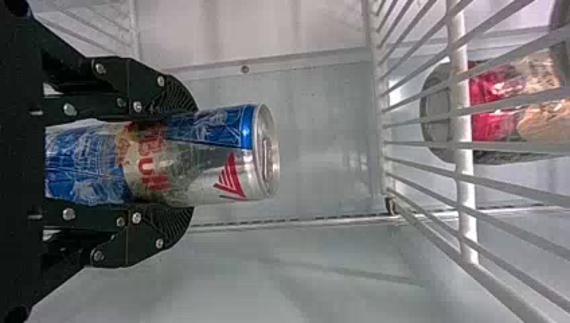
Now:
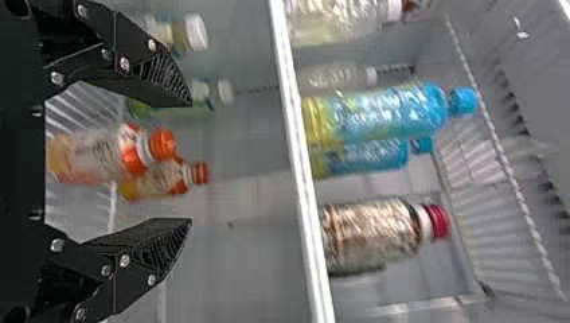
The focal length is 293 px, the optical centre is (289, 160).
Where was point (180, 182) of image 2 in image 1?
out of view
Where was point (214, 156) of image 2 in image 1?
out of view
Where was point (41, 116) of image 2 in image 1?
on the gripper
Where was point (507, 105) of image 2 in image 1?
out of view
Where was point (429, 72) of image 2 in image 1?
out of view
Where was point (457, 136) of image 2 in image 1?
out of view
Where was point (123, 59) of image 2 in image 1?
moved
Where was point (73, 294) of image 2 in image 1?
on the gripper
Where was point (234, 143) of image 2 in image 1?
out of view
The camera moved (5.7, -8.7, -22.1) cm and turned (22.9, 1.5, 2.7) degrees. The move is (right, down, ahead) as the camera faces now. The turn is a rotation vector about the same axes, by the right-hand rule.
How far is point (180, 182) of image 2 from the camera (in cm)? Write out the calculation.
Same point in image 1: out of view, so can't triangulate
Estimated depth: about 44.8 cm
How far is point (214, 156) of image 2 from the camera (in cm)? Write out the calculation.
Same point in image 1: out of view, so can't triangulate
Estimated depth: about 64.1 cm
